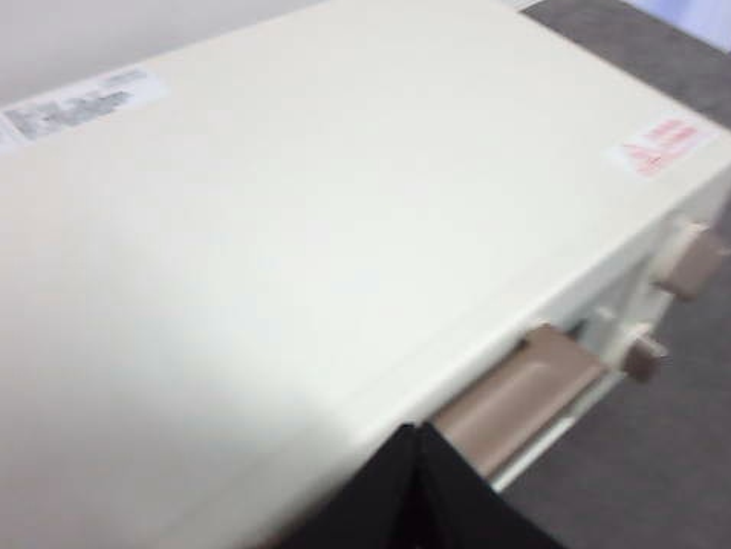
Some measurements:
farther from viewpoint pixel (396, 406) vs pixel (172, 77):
pixel (172, 77)
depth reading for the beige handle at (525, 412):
21.6 centimetres
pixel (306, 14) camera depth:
36.1 centimetres
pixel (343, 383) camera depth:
20.7 centimetres
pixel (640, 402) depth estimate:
44.8 centimetres
